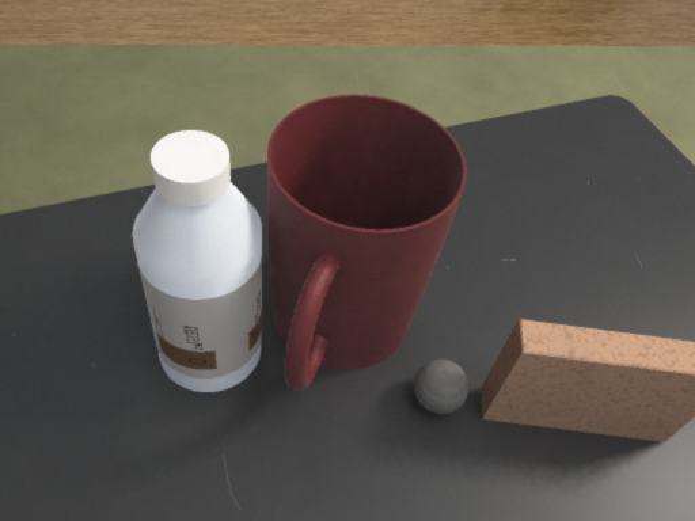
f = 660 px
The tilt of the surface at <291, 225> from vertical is 1°.
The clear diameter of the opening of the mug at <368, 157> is 8.8cm.
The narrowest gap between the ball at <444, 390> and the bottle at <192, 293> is 8.5cm.
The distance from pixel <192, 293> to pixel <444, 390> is 13.9cm.
